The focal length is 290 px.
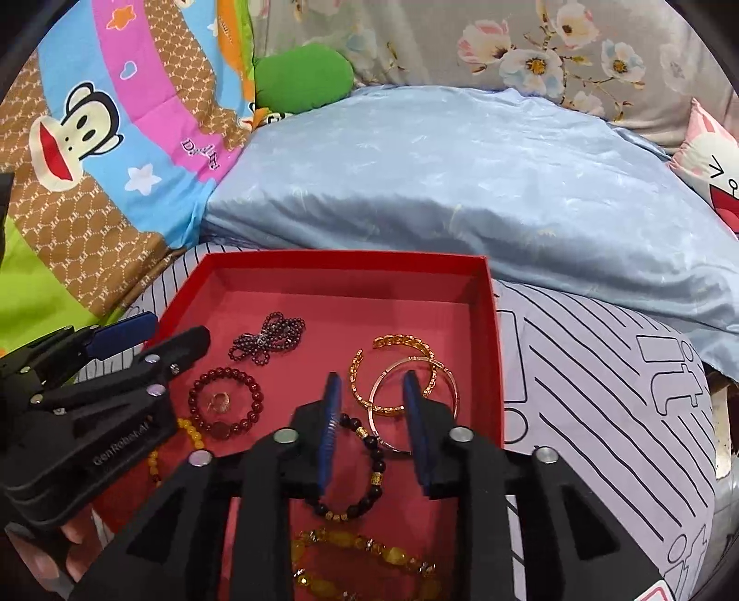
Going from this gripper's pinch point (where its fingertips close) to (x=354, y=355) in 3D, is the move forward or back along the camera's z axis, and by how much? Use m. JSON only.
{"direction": "forward", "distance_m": 0.072}

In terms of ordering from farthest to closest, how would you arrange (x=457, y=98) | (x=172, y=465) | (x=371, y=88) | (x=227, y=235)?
(x=371, y=88) → (x=457, y=98) → (x=227, y=235) → (x=172, y=465)

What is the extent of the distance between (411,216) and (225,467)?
0.267m

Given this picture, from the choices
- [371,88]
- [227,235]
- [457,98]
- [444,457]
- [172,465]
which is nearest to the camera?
[444,457]

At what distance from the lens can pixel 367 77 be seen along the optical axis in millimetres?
761

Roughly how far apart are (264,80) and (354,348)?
88.8 centimetres

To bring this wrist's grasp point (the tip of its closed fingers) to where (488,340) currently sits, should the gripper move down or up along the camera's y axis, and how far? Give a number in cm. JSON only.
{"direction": "up", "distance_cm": 2.0}

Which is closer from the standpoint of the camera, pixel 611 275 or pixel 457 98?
pixel 611 275

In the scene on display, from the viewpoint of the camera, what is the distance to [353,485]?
0.142 metres

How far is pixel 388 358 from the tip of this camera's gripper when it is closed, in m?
0.068

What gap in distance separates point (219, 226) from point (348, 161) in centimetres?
20.9

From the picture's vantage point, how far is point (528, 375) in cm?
17.2

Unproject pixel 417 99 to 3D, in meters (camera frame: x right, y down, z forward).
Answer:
(0.132, -0.605, 0.647)

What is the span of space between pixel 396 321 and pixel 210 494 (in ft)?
0.578

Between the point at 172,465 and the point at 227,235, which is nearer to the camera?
the point at 172,465

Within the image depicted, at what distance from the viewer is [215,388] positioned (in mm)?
193

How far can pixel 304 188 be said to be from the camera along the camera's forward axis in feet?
1.016

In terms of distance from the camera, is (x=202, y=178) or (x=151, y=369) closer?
(x=151, y=369)

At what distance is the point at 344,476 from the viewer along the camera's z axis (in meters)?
0.146

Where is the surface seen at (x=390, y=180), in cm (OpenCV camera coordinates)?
(2.2, -14.7, 30.0)

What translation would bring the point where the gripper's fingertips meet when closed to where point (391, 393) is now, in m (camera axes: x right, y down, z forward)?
(0.012, 0.016, 0.050)

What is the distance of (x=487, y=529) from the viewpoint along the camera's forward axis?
1.69 inches

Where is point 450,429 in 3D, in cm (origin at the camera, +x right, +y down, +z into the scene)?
(2.5, 3.7, 8.3)

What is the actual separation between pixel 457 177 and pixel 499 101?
0.617 metres

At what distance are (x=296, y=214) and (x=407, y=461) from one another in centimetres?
28.6

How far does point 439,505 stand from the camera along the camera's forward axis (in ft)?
0.422

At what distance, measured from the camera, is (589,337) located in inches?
7.10
